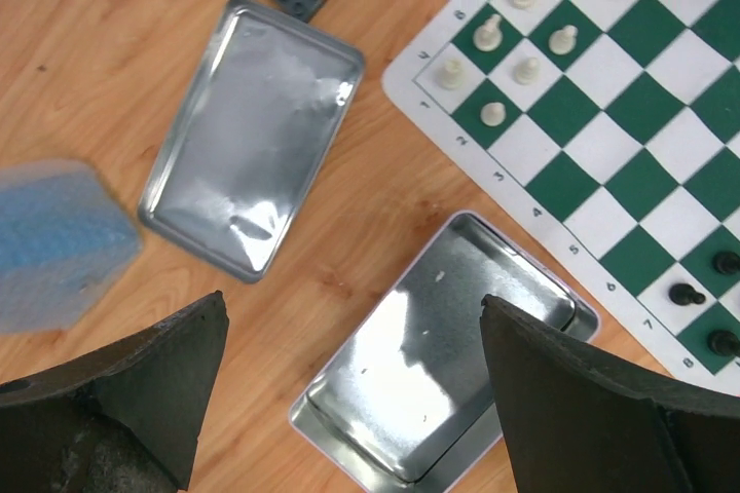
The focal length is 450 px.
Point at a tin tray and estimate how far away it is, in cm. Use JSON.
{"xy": [278, 76], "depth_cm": 33.7}
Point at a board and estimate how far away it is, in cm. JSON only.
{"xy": [629, 161], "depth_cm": 30.4}
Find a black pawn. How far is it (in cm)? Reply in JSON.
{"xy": [723, 343], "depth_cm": 29.6}
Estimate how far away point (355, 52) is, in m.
0.321
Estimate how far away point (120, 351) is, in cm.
9.3
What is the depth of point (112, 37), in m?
0.358
